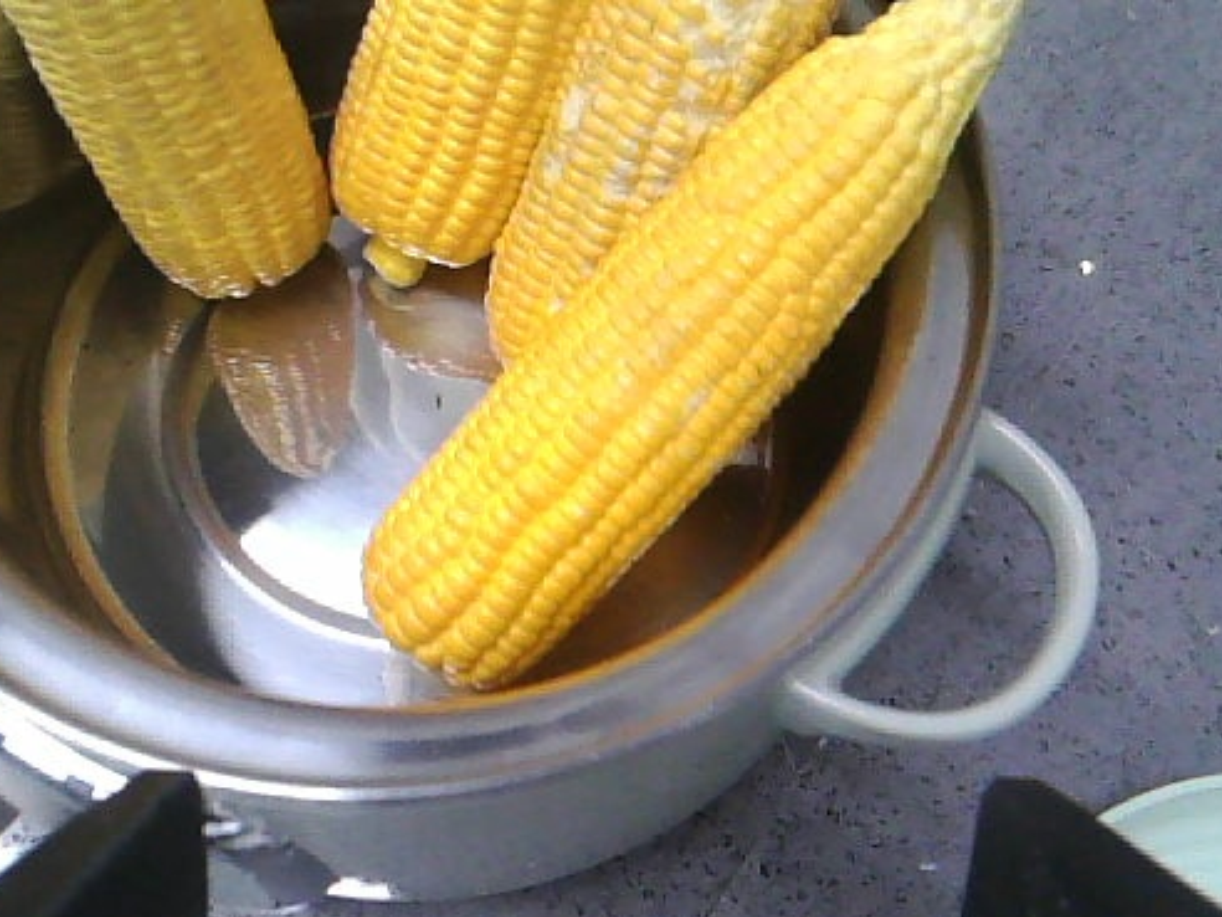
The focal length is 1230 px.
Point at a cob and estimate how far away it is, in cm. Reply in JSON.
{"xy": [445, 98], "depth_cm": 27.8}
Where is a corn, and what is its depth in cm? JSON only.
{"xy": [177, 98], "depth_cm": 25.8}
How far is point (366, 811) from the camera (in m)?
0.210
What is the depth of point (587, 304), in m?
0.253
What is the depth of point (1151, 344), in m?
0.407
